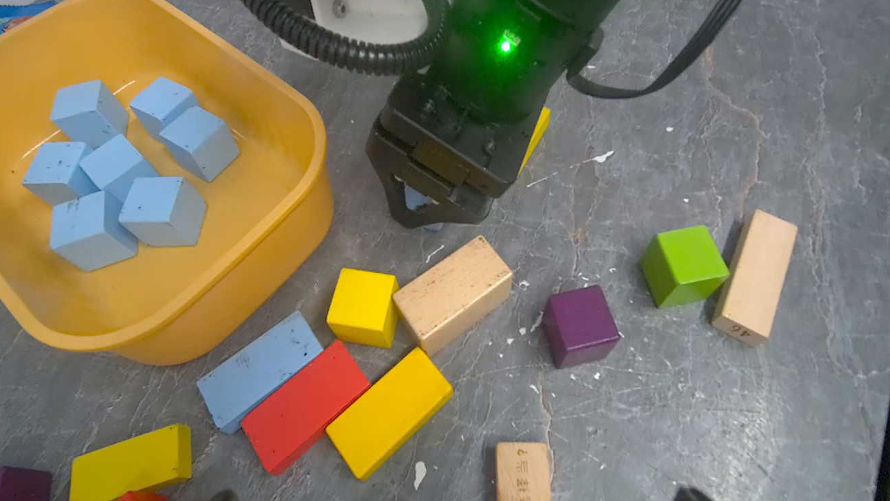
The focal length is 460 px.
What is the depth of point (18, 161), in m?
0.319
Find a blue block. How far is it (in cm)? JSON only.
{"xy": [58, 182], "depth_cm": 27.9}
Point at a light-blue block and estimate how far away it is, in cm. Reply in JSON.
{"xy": [258, 369], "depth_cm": 23.9}
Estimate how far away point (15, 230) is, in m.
0.284
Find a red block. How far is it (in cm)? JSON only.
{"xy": [285, 427], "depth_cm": 22.4}
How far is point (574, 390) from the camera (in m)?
0.244
